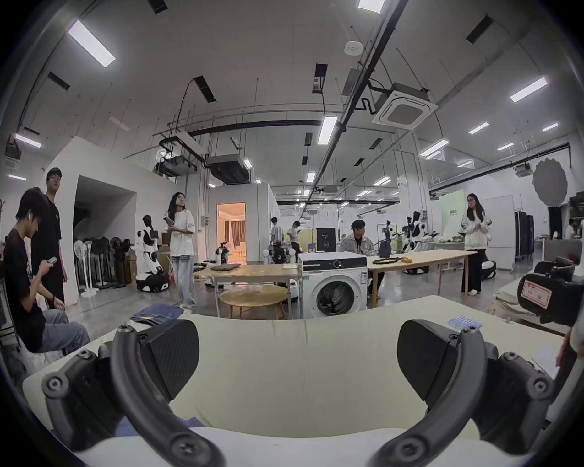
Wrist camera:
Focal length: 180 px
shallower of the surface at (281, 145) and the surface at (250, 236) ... The surface at (250, 236)
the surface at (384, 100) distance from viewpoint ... 2.31m
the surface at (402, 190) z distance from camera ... 6.03m
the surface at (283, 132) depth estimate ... 6.55m
